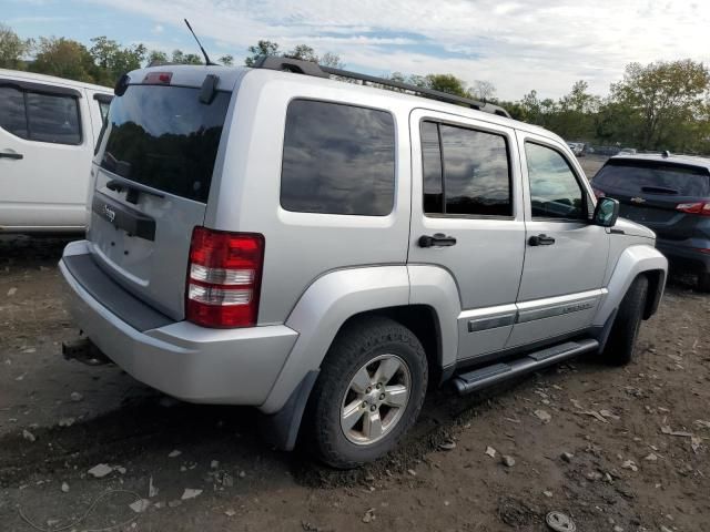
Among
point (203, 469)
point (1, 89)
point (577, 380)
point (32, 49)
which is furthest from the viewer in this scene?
point (32, 49)

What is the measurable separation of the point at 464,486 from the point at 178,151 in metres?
2.19

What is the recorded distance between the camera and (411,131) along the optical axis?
2.76m

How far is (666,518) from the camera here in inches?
111

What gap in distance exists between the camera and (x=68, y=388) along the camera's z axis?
3.43 meters

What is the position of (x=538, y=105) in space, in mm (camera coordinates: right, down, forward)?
(24084, -21028, 72438)

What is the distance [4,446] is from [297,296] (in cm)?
176

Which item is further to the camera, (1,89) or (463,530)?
(1,89)

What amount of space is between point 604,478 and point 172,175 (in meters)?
2.80

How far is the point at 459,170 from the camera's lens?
3031mm

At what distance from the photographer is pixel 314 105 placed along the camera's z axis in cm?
242

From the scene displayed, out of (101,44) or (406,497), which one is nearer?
(406,497)

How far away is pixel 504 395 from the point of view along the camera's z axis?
13.2 feet

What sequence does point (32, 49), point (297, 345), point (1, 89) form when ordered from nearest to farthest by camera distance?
point (297, 345) → point (1, 89) → point (32, 49)

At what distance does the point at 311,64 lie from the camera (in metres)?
2.64

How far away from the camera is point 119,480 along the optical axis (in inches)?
104

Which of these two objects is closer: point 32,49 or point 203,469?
point 203,469

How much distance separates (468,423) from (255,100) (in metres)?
2.41

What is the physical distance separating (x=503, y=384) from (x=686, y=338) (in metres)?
2.78

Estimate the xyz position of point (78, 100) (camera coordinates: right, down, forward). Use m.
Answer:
(-2.90, -1.74, 5.79)

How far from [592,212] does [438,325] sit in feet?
5.76

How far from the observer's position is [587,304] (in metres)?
4.06

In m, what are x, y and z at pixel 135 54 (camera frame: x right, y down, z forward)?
(-23.31, -22.48, 58.75)
